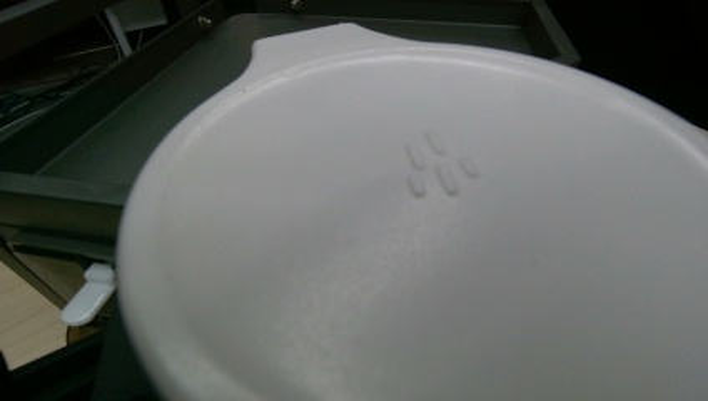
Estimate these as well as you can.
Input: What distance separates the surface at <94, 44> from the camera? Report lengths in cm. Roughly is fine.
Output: ~222cm
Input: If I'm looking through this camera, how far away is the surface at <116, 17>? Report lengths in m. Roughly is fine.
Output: ~1.94m
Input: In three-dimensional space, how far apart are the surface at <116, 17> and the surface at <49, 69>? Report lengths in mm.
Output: ~592mm
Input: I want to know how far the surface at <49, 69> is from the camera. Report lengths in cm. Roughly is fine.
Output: ~213cm
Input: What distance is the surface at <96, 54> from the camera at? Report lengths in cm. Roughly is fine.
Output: ~222cm
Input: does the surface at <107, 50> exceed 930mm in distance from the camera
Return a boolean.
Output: True
